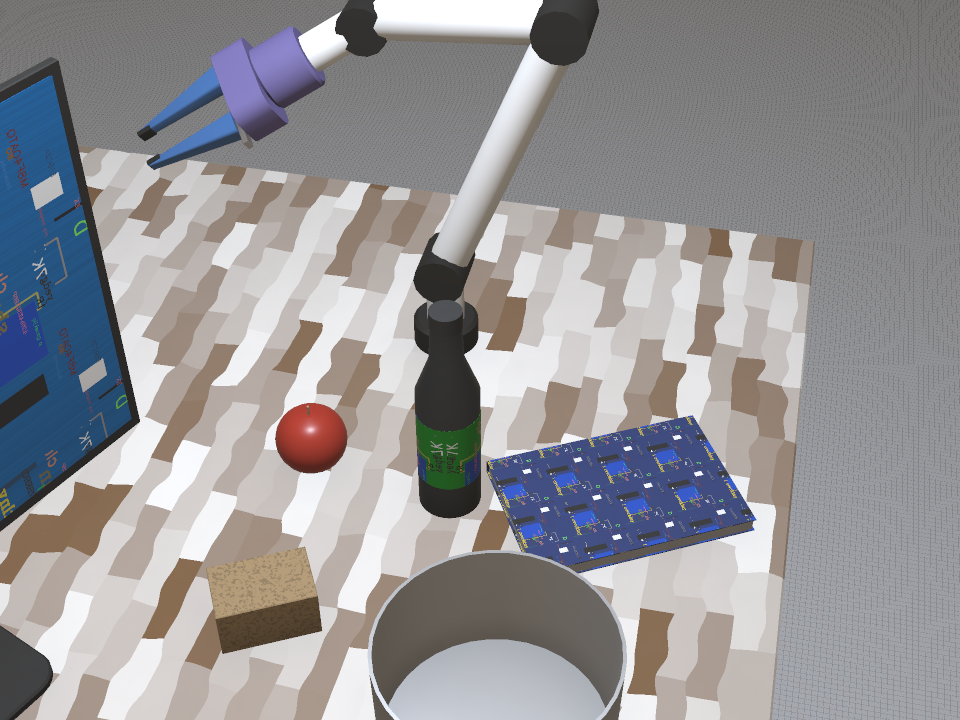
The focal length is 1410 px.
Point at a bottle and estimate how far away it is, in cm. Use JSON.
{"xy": [448, 419], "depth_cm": 125.9}
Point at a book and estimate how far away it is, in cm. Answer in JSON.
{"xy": [619, 496], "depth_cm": 134.5}
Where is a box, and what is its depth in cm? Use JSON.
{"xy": [264, 599], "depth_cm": 120.9}
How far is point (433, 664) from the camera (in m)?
1.213
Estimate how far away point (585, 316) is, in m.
1.570
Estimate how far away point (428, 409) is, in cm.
125.7
